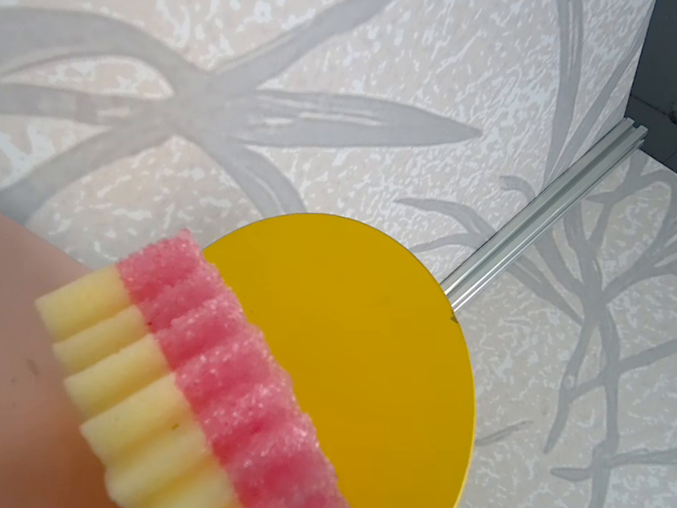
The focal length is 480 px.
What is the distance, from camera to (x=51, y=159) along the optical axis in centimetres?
25.4

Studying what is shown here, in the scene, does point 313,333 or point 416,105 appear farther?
point 416,105

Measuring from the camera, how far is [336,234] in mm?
269

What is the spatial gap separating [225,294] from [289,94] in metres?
0.250

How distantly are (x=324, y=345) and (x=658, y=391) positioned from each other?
0.488m

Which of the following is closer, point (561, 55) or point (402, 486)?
point (402, 486)

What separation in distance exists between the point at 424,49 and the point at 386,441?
27.6cm

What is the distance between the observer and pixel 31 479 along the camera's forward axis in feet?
0.387

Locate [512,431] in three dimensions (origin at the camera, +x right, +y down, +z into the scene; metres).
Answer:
(0.206, 0.200, 0.569)

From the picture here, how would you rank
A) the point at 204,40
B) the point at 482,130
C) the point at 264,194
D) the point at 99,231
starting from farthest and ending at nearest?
the point at 482,130 → the point at 264,194 → the point at 99,231 → the point at 204,40

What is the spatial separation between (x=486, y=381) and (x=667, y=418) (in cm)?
19.1

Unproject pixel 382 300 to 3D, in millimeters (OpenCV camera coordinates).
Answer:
(21, 23, 244)

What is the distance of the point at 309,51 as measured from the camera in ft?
1.037

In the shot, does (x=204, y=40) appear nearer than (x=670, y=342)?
Yes

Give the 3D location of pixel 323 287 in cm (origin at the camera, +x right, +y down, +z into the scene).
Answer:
(-0.9, 1.8, 25.7)

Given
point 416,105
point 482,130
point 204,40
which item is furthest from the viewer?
point 482,130

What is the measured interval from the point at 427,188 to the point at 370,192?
0.080 metres

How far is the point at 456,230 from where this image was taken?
585 millimetres

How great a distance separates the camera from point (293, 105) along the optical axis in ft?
1.090

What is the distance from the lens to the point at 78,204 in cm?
27.9

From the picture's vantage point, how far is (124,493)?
8.0cm

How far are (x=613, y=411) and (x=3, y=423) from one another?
60.0 cm

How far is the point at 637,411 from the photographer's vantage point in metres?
0.543
